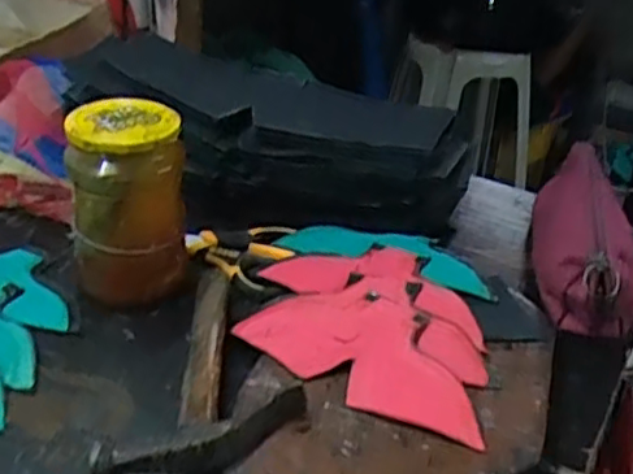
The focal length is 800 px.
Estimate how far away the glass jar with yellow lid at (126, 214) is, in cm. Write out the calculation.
Endpoints: (122, 97), (130, 306)
Actual span: about 14.6 cm
Span in the image = sqrt((130 - 122)^2 + (306 - 97)^2) = 209 px
Depth = focal length * actual span / span in the image = 800 * 14.6 / 209 = 55.9 cm
